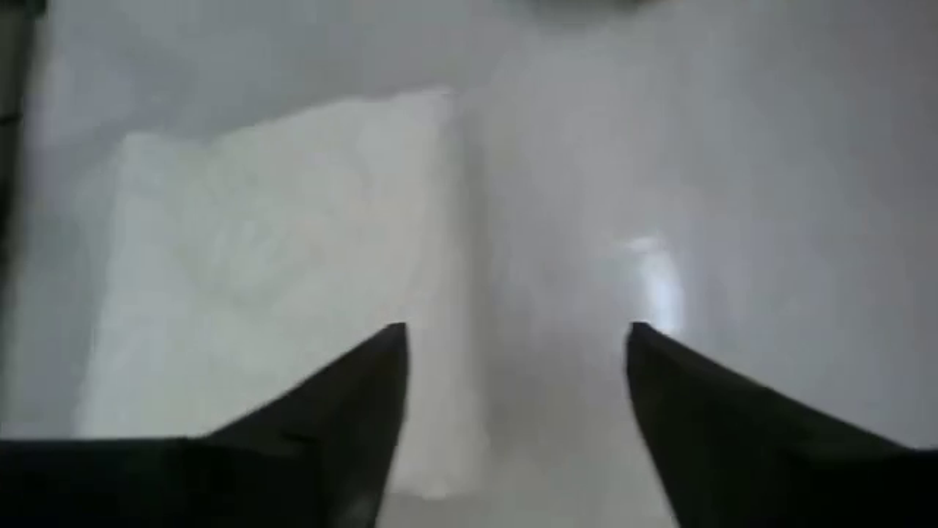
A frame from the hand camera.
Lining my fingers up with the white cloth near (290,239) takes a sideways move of 127 mm left.
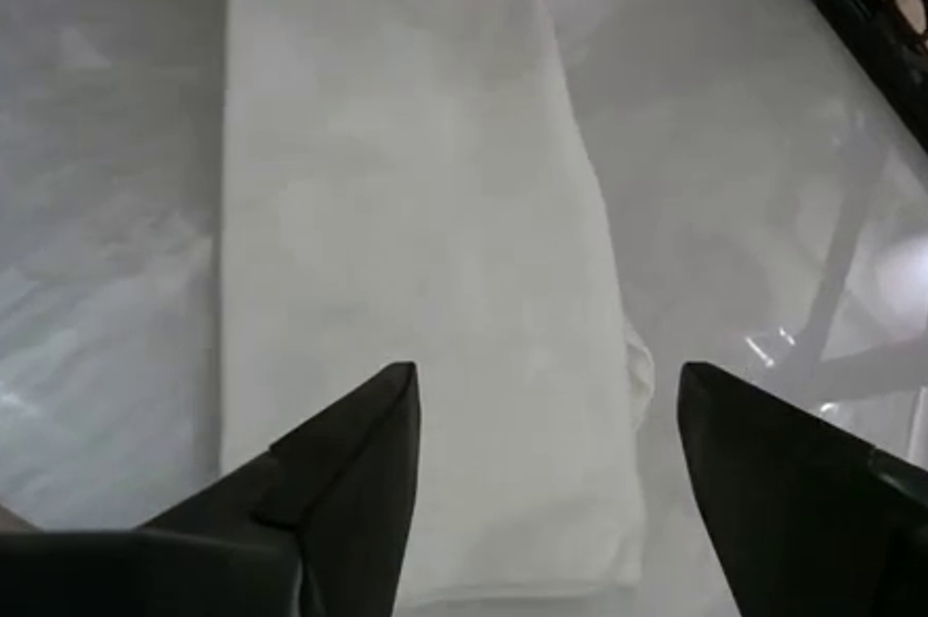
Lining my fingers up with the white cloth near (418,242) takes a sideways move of 35 mm left.
